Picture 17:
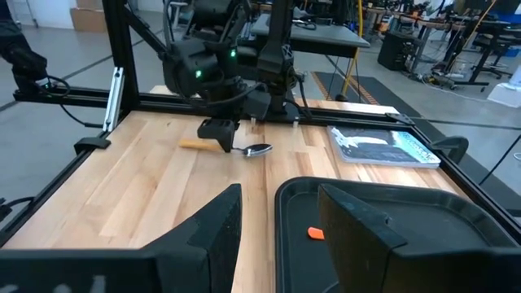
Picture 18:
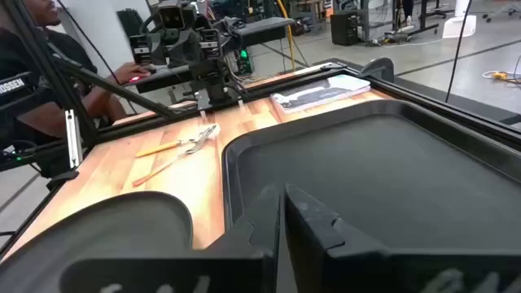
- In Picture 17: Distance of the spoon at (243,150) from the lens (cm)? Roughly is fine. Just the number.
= 54
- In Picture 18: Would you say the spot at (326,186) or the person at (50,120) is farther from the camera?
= person at (50,120)
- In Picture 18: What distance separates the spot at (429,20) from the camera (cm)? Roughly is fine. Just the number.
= 436
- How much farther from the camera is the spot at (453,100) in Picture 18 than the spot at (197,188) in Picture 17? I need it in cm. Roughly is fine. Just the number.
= 167
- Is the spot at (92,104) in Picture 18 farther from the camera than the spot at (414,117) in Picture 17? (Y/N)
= N
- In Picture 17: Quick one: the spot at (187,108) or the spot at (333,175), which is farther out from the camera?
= spot at (187,108)
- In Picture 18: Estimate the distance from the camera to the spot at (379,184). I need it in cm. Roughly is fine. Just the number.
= 34
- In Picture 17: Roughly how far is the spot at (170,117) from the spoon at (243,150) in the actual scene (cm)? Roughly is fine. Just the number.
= 23
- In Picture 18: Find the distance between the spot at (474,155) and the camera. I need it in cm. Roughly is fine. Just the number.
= 35
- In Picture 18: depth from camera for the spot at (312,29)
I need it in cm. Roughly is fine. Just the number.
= 555
